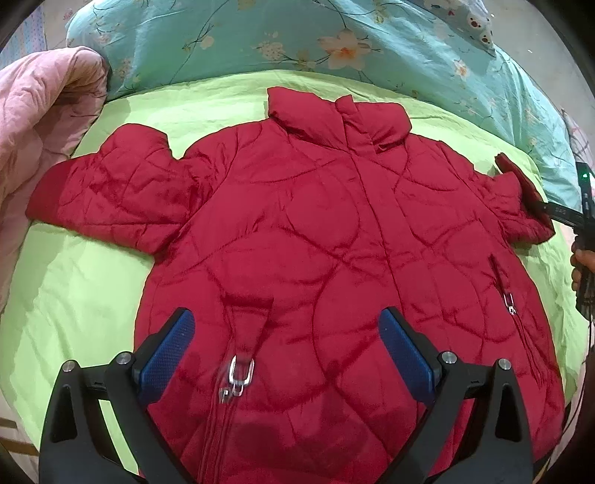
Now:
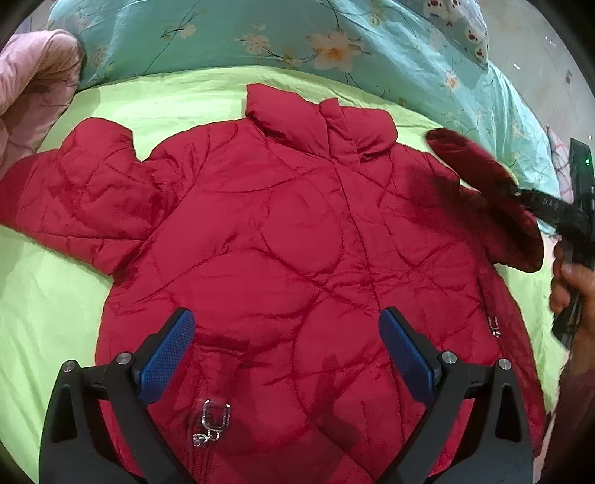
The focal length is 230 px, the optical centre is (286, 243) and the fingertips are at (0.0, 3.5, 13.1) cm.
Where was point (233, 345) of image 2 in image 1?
[261, 305]
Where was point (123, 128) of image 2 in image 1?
[158, 132]
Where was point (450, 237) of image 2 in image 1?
[464, 218]
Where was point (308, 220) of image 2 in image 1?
[327, 203]
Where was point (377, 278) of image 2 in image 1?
[392, 253]
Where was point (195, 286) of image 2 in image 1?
[229, 259]
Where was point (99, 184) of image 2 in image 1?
[142, 178]
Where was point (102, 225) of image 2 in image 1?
[145, 212]
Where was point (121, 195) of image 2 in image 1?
[163, 187]
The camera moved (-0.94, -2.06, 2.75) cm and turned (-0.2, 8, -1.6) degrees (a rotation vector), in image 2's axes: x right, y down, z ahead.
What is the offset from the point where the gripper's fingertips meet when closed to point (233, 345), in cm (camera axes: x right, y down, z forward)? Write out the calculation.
In image 1: (261, 305)
Lens distortion: too large to triangulate
Estimated depth ≈ 13.6 cm
Right of the camera ≈ -3.5 cm
Down from the camera ≈ 6.6 cm
From the fingertips = (right, down, depth) - fingertips = (-3.5, 6.6, 13.6) - (0.0, 3.5, 13.1) = (-3.5, 3.1, 0.5) cm
Between the fingers? no
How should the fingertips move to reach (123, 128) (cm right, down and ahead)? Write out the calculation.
In image 1: (158, 132)
Lens distortion: too large to triangulate
Estimated depth ≈ 18.6 cm
Right of the camera ≈ -18.5 cm
Down from the camera ≈ -13.0 cm
From the fingertips = (right, down, depth) - fingertips = (-18.5, -13.0, 18.6) - (0.0, 3.5, 13.1) = (-18.5, -16.5, 5.5) cm
Between the fingers? no
